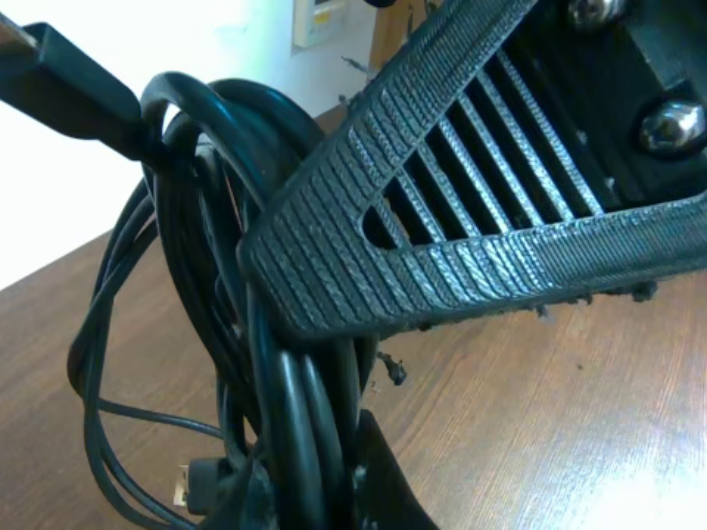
(1) So how far away from us is the spot at pixel <161, 482> in this picture? Roughly is fine. Reply in plain English.
Solution: Roughly 362 mm from the viewpoint.
(2) which one closer to camera, the spot at pixel <522, 34> or the spot at pixel <632, 342>? Reply in plain English.
Solution: Closer: the spot at pixel <522, 34>
(3) Can you estimate how far the spot at pixel <67, 97> is from the spot at pixel <127, 195>? Roughly is fine. Reply in plain English.
Solution: About 541 mm.
(4) Compute the depth of the spot at pixel <561, 131> in camera coordinates. Roughly is fine. Reply in plain English.
Solution: About 70 mm.
(5) Check if the spot at pixel <550, 161> is closer to camera than the spot at pixel <127, 195>. Yes or no?
Solution: Yes.
